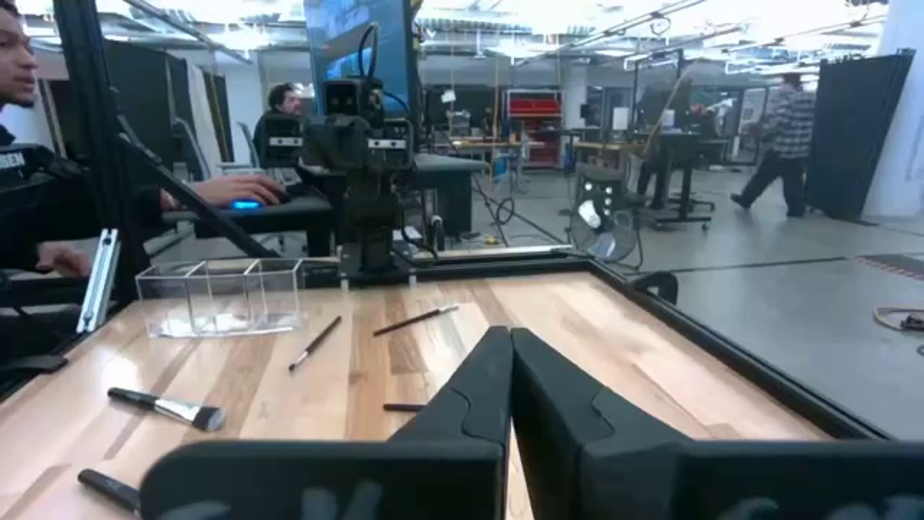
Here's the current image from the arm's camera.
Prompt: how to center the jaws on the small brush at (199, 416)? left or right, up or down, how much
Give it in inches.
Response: Left: 9 inches, down: 8 inches

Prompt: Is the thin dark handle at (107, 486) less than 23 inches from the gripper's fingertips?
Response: Yes

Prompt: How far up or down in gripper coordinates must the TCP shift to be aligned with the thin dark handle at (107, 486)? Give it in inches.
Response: Down: 8 inches

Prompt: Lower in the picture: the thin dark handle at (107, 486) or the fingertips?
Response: The thin dark handle at (107, 486)

